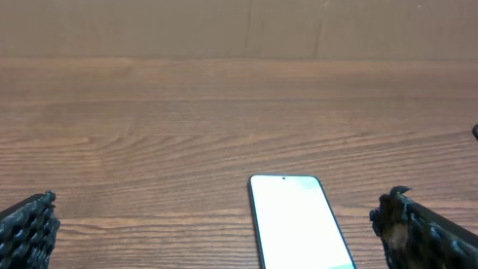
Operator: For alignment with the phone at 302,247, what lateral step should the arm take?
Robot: 8.2 centimetres right or so.
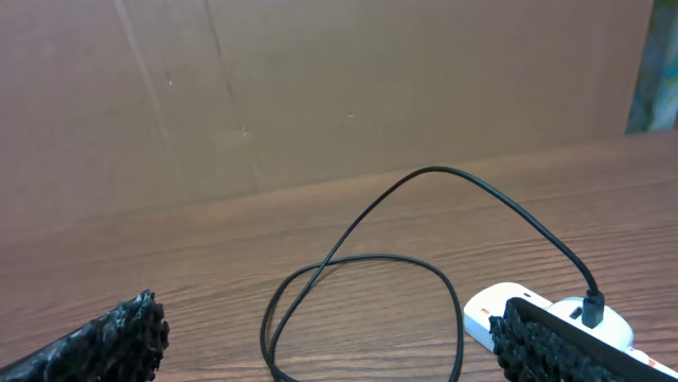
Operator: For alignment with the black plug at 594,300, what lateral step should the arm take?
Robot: 16.4 centimetres right or so.
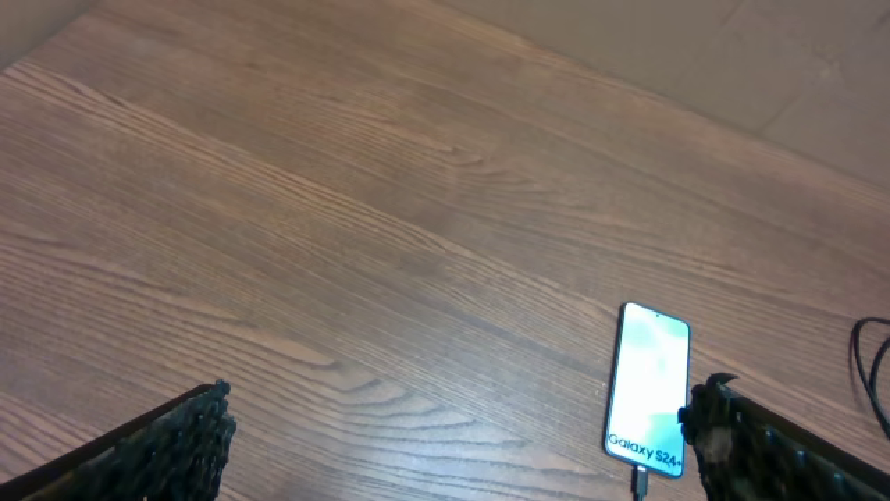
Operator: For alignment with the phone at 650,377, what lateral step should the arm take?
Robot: 20.1 centimetres right or so.
